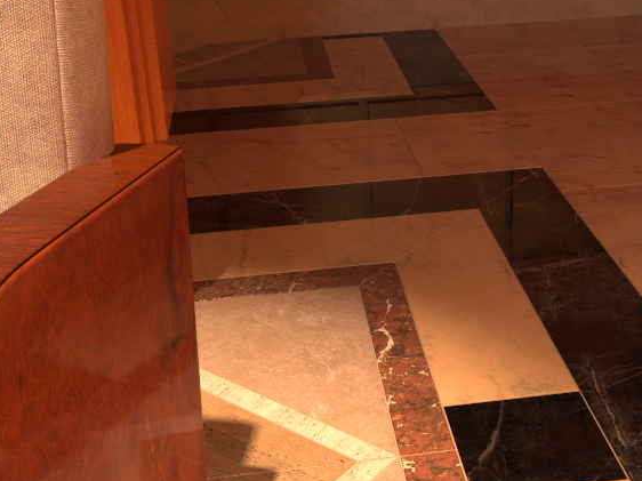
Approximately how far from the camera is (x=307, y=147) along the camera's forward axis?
116 inches

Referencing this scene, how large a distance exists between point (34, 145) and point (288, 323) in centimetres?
88

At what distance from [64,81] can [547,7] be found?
3.26 m

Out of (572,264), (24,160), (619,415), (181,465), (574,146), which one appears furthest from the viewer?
(574,146)

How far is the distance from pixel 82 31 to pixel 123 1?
0.61 m

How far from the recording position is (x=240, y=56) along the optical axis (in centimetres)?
389

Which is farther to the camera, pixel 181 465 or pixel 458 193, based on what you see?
pixel 458 193

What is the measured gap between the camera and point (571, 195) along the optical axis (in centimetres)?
252

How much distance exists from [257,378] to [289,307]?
0.26 metres

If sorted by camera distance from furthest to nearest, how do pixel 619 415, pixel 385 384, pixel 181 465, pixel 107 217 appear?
pixel 385 384
pixel 619 415
pixel 181 465
pixel 107 217

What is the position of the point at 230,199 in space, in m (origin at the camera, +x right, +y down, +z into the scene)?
(-0.23, -0.11, 2.63)

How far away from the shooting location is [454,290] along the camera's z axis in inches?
83.4

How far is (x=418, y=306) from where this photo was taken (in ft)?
6.78

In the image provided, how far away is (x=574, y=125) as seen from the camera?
9.81 ft

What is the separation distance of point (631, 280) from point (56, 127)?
1317mm

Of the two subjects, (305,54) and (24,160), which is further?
(305,54)

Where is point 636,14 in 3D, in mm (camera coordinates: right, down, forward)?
(1346, -963, 4185)

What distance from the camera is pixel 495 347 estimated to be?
1908mm

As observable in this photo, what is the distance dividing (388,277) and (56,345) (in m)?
1.20

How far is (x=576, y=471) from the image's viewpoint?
5.17 feet

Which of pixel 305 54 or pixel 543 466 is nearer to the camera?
pixel 543 466

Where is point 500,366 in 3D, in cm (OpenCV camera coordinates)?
(33, 23, 185)

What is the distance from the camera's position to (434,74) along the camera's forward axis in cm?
354
